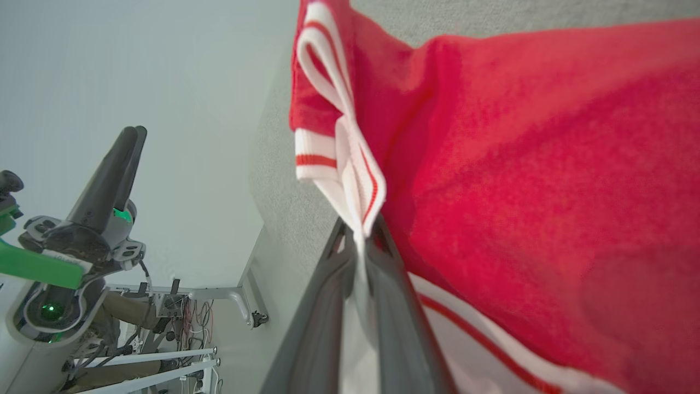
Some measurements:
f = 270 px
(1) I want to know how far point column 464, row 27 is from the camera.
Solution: Approx. 0.172 meters.
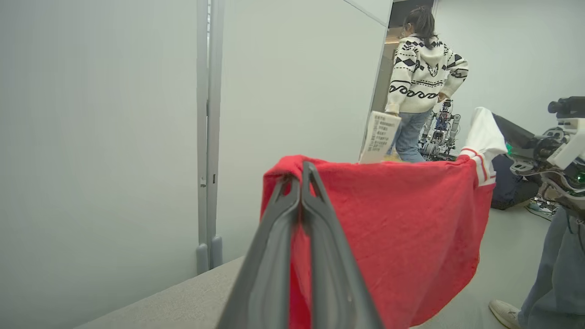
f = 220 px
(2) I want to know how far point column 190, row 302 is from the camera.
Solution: Approx. 0.411 meters.
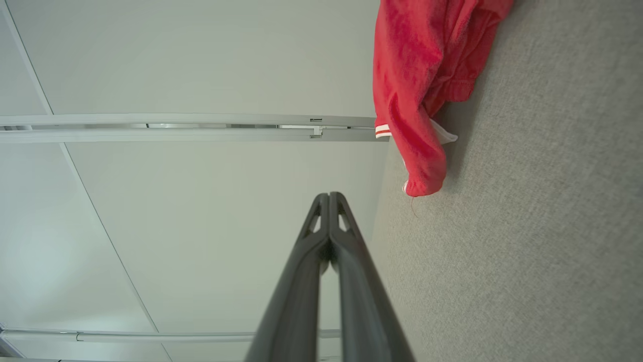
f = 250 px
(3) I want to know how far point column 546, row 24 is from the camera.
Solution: Approx. 0.129 meters.
